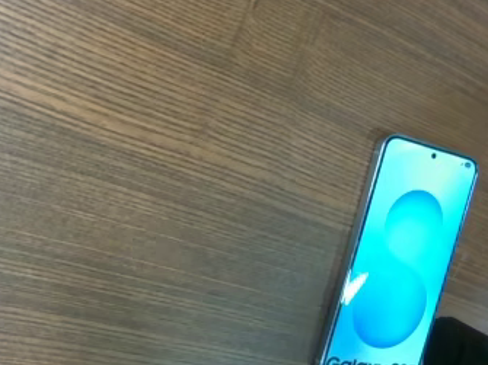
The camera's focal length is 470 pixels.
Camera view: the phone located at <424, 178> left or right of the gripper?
Right.

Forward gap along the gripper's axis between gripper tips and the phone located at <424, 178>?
About 0.167 meters.

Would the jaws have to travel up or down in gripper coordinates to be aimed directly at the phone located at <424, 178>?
Down.

